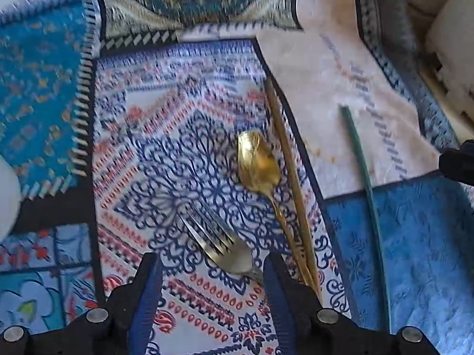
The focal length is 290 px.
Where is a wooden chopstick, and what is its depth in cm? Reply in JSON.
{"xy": [293, 179], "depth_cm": 22.2}
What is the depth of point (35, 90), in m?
0.240
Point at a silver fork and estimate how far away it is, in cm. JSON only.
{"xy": [235, 257], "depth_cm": 19.4}
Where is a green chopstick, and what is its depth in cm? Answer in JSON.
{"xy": [365, 177], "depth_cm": 22.6}
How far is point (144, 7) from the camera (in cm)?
29.3
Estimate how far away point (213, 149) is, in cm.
22.7
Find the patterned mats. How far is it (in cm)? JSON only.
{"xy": [23, 82], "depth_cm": 24.4}
